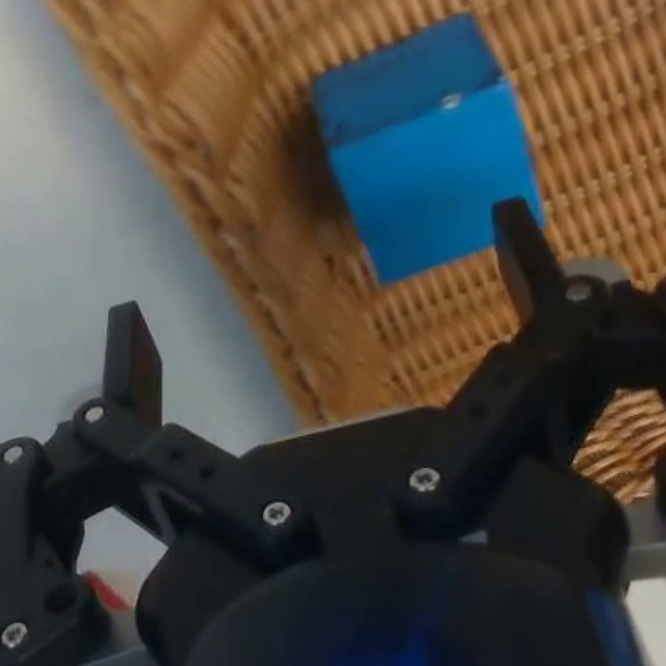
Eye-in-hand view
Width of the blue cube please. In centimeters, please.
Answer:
4.9
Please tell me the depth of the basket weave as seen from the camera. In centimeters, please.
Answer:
29.1
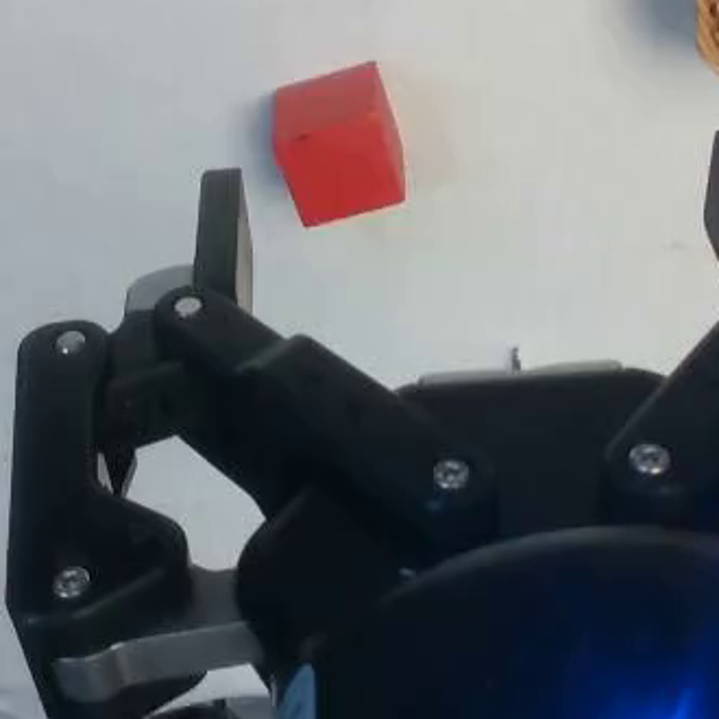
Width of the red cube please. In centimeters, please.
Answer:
5.4
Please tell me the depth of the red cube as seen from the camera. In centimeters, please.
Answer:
58.7
